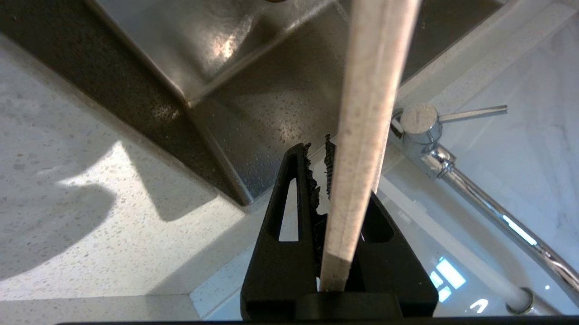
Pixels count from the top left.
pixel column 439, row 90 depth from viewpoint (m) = 0.471
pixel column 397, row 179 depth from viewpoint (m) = 0.442
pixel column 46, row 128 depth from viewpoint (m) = 0.155
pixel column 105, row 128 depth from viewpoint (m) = 0.178
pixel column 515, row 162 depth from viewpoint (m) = 0.426
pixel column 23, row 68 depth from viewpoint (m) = 0.133
